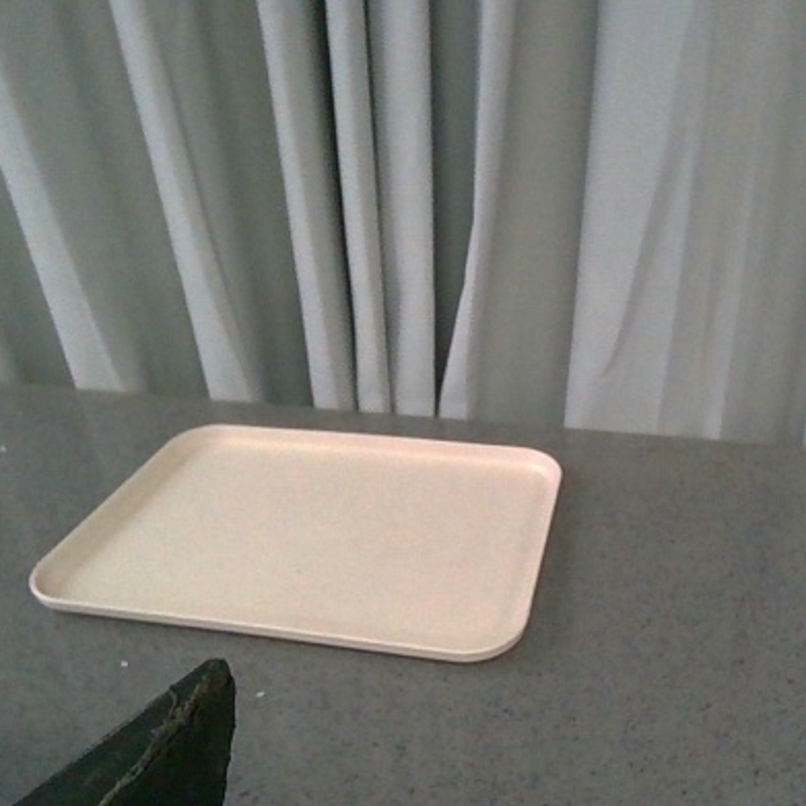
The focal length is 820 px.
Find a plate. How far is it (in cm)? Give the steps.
Position in the image: (314, 534)
Endpoints: (101, 504), (541, 561)
Apparent size = sqrt((541 - 101)^2 + (561 - 504)^2) = 444 px
Actual size ≈ 30.6 cm
Depth = focal length * actual size / apparent size = 820 * 30.6 / 444 = 56.5 cm
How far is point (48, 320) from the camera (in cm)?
75.0
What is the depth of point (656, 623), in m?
0.48
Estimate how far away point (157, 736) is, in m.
0.08
